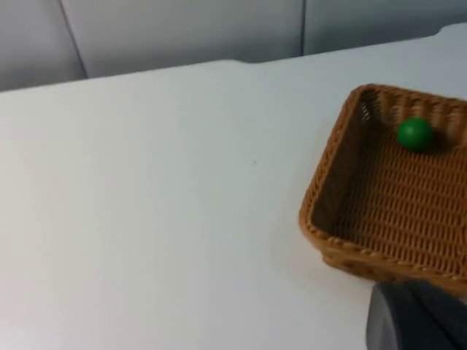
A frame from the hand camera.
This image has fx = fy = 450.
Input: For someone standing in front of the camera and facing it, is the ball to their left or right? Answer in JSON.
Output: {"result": "left"}
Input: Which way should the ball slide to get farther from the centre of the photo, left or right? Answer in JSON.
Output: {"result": "right"}
